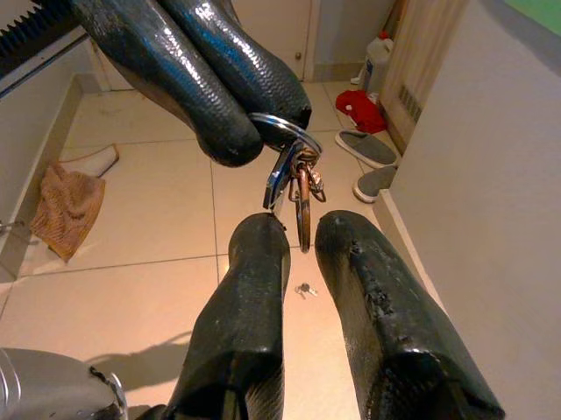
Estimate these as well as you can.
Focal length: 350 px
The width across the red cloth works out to 0.10 m.
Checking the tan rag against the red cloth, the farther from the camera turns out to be the red cloth.
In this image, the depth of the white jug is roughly 1.22 m.
